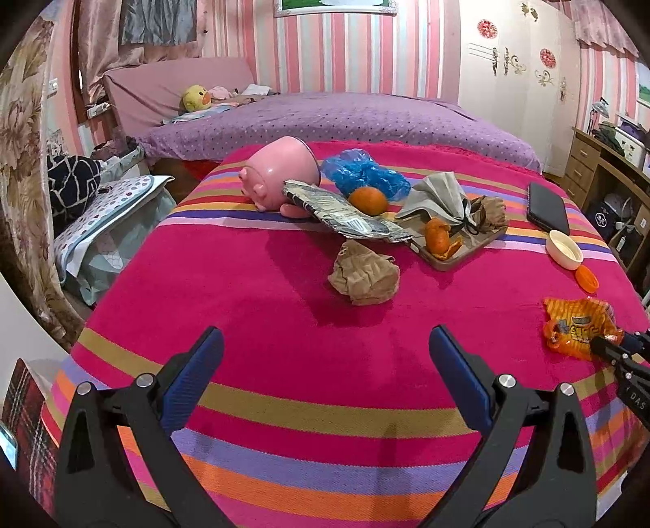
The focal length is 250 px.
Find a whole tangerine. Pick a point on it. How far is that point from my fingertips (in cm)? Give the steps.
Where the fingertips would meet: at (324, 324), depth ≈ 13.1 cm
Whole tangerine: at (368, 200), depth ≈ 23.5 cm
Ahead = object depth - fingertip depth = 23.5 - 13.1 = 10.4 cm
Right of the fingertips ≈ 4.2 cm
Down from the fingertips ≈ -9.1 cm
Total distance = √(ahead² + right² + down²) = √(10.4² + 4.2² + (-9.1)²) = 14.4 cm
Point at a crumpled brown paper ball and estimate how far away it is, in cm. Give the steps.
Position in the image: (364, 276)
Edges: (353, 304), (376, 253)
Span in pixels = √((376 - 353)² + (304 - 253)²) = 56 px
Real span ≈ 3.8 cm
Distance = focal length · real span / span in pixels = 250 · 3.8 / 56 = 17.0 cm
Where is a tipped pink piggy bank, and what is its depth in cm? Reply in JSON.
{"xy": [280, 177], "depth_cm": 24.7}
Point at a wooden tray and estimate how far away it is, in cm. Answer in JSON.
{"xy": [473, 249], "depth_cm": 21.3}
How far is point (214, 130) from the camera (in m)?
0.974
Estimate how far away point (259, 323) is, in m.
0.168
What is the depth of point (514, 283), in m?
0.187
